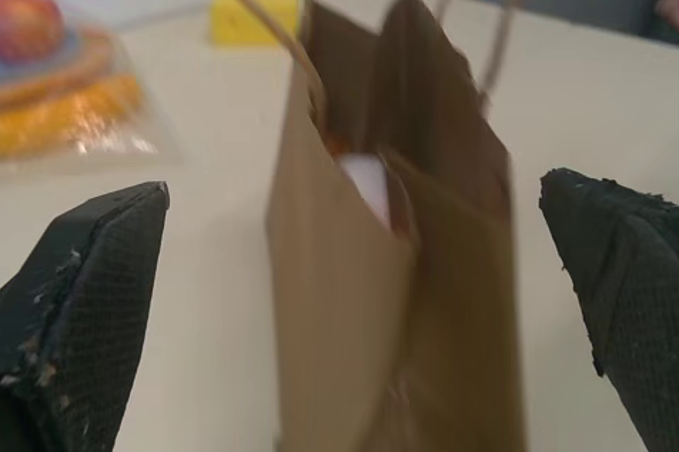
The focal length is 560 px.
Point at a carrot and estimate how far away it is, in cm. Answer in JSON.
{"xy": [82, 116], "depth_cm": 43.8}
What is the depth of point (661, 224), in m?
0.073
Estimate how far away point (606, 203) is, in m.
0.082
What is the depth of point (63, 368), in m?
0.062
